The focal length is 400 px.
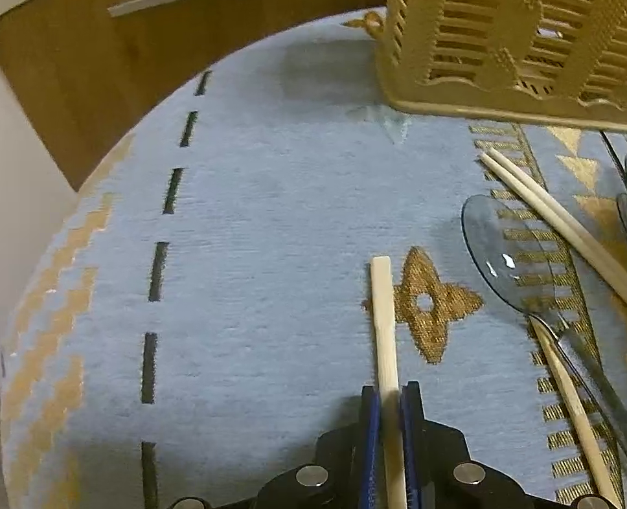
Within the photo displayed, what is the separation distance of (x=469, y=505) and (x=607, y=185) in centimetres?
18.3

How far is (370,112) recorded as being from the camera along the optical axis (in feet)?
0.635

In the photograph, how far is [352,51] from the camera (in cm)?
22.3

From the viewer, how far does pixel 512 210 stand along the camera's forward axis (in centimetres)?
15.9

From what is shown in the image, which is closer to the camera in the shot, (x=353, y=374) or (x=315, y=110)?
(x=353, y=374)

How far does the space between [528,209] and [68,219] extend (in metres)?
0.223

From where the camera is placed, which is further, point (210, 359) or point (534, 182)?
point (534, 182)

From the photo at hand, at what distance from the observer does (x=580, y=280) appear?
5.52 inches

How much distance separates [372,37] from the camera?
0.760 feet

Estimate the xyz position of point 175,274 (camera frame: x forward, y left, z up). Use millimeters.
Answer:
(156, 56, -7)

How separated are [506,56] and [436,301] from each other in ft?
0.397

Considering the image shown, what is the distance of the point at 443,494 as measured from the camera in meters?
0.066

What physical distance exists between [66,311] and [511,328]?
18.6cm

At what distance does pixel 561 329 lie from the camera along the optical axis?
0.127 metres

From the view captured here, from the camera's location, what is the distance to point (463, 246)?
0.499ft

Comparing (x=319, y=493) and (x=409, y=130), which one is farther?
(x=409, y=130)

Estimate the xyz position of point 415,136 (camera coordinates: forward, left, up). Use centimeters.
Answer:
(18.4, -4.7, 5.8)
